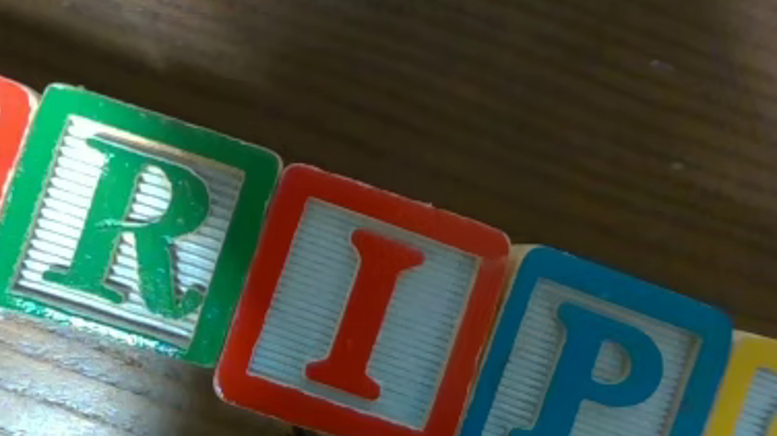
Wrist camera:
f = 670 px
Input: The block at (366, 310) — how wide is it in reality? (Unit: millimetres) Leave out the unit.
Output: 30
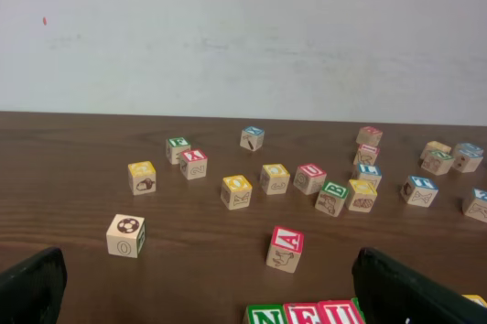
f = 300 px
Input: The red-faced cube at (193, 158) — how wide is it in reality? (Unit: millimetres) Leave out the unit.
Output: 37
